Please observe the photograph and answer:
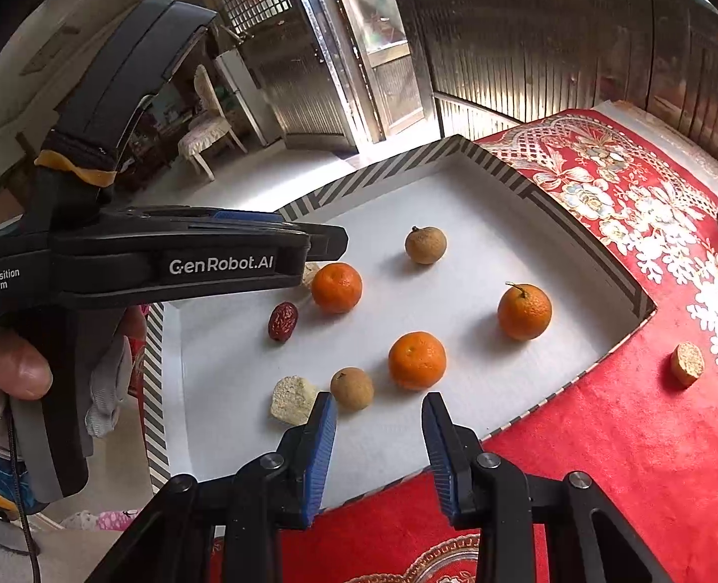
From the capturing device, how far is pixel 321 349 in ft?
0.668

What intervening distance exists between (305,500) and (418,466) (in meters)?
0.101

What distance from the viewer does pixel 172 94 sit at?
3.138 meters

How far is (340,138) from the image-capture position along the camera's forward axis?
1.869m

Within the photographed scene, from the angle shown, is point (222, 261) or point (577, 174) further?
point (577, 174)

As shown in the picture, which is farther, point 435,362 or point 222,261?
point 435,362

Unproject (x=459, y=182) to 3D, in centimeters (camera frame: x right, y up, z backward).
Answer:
(9.0, 10.2, -26.1)

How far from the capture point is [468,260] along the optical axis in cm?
21.1

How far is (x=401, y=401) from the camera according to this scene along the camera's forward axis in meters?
0.167

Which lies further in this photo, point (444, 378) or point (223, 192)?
point (223, 192)

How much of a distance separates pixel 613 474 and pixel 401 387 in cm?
14.0

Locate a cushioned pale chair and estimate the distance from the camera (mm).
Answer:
(206,118), 2331 mm

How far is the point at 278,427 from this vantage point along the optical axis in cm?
17.9

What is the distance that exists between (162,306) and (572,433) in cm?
34.2

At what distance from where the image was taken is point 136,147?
3160mm

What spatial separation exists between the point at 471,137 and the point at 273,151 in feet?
6.053

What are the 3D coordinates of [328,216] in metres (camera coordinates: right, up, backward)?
(-0.028, 0.069, -0.275)

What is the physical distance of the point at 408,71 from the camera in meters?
1.691
